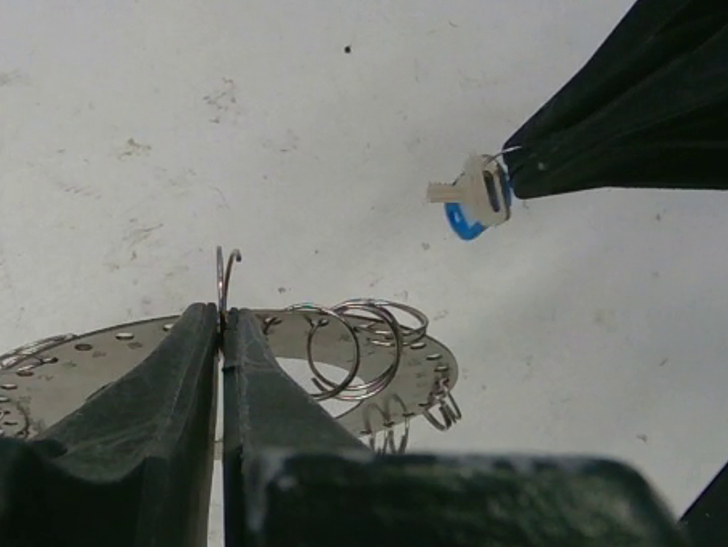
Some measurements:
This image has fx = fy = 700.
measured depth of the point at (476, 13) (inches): 20.9
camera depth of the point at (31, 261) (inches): 14.2
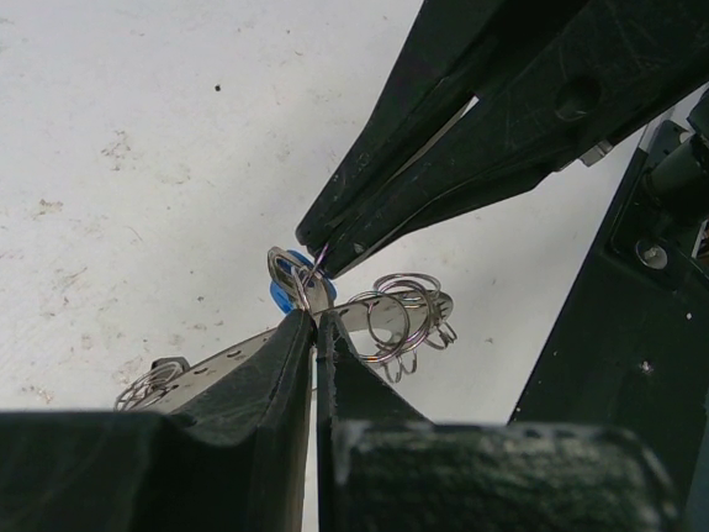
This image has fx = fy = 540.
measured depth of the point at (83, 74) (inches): 16.6
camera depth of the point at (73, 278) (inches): 13.7
